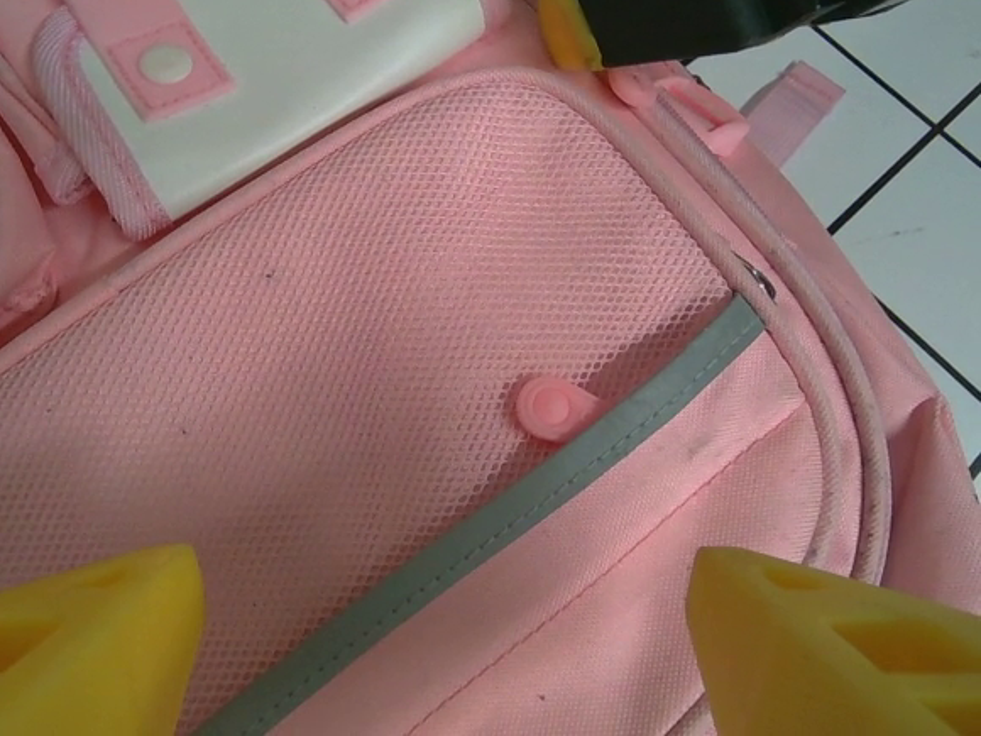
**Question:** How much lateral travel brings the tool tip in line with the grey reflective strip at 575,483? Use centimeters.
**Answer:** Right by 2.6 cm

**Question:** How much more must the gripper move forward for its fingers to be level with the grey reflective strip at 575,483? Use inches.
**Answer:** 1.5 in

